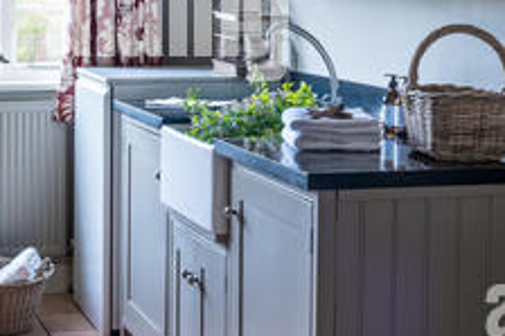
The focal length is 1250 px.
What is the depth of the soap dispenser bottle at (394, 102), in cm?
365.8
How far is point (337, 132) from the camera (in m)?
3.209
